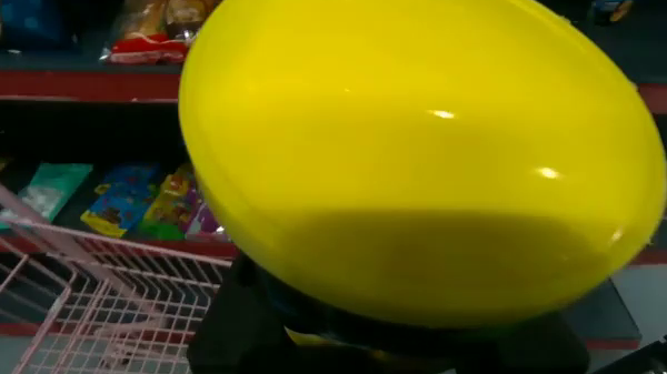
depth of the surface at (653,21):
64.3 cm.
depth of the surface at (132,129):
95.0 cm.
depth of the surface at (142,26):
52.0 cm.
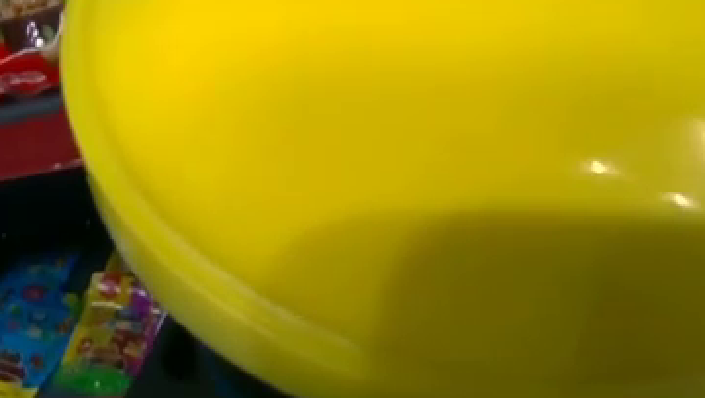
depth of the surface at (4,328):
79.5 cm.
depth of the surface at (32,369):
75.7 cm.
depth of the surface at (108,349):
75.9 cm.
